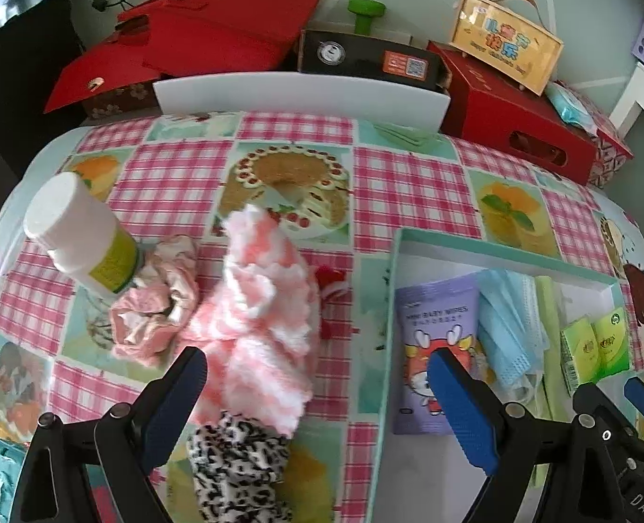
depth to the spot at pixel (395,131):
11.7 inches
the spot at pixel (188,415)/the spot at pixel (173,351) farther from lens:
The spot at pixel (173,351)
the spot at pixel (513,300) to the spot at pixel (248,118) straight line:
12.4 inches
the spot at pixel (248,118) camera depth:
11.5 inches
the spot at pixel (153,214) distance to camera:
9.1 inches
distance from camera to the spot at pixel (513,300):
7.1 inches
